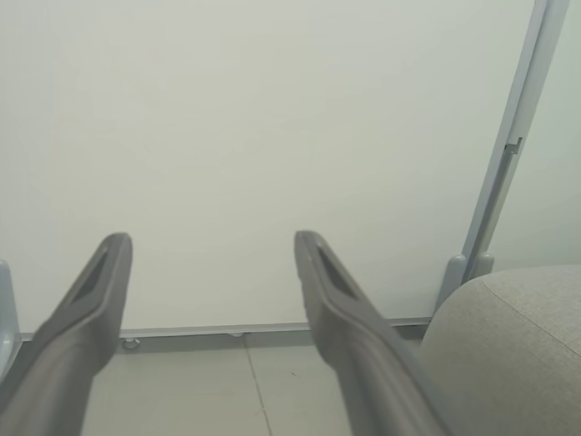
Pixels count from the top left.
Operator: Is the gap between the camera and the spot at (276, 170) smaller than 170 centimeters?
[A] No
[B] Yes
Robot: B
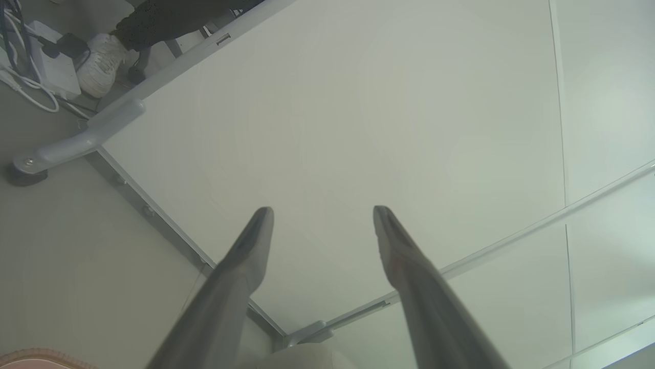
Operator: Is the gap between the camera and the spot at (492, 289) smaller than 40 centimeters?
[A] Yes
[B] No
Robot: B
